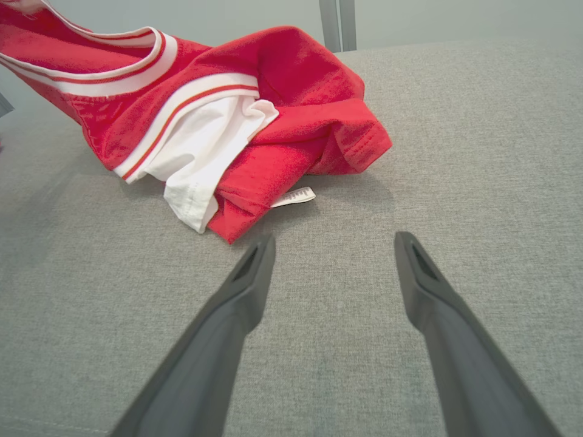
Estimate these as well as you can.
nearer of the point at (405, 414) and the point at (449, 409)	The point at (449, 409)
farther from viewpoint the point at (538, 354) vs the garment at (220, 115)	The garment at (220, 115)
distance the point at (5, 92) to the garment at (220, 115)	108.2 centimetres
